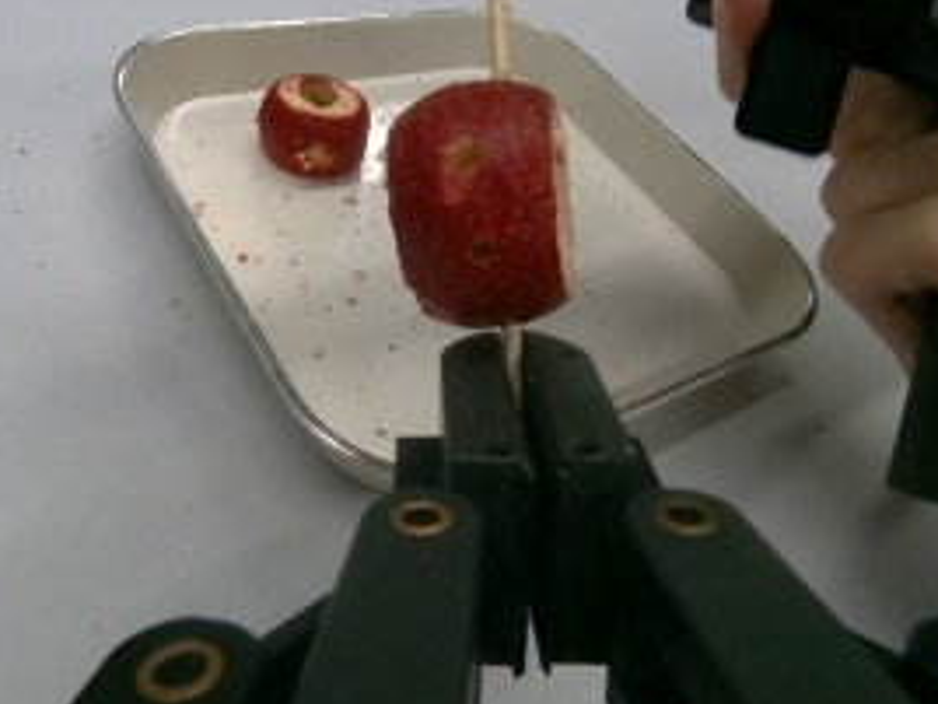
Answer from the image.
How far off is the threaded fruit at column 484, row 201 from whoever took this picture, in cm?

8.1 cm

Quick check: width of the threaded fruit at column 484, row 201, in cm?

2.0 cm

